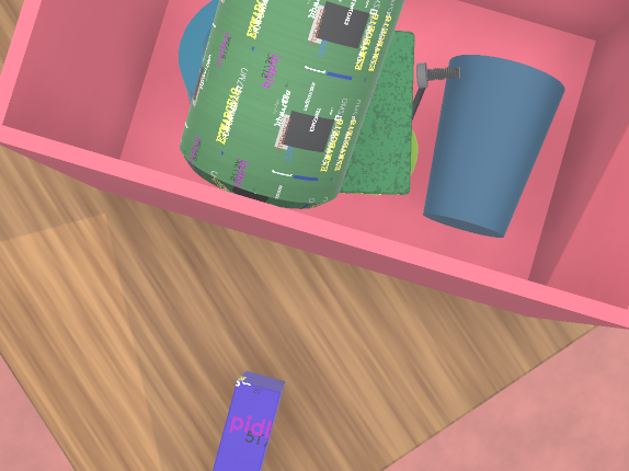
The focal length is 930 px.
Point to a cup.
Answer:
(488, 141)

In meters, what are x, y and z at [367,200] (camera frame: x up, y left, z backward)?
(0.023, -0.036, -0.627)

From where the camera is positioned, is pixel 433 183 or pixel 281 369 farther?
pixel 281 369

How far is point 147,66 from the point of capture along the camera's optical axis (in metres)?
0.63

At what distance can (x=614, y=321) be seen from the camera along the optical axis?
15.95 inches

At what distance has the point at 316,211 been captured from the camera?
62.7cm

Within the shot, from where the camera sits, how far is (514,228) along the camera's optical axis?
0.62 meters

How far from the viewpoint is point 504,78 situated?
0.56m

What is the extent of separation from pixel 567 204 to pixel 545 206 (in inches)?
1.98

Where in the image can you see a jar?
(294, 57)

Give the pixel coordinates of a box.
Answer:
[242, 449]

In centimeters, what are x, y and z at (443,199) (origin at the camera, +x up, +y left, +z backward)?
(2.2, -7.8, -56.9)

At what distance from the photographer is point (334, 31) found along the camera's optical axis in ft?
1.35

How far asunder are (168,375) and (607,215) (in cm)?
30.6

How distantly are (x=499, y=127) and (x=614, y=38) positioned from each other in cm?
9.8

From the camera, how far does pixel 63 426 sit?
0.62m

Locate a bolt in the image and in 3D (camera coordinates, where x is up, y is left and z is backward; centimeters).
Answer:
(434, 73), at (9.8, -7.3, -56.9)

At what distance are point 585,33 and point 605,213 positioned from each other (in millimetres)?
189

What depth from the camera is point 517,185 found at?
57.0cm
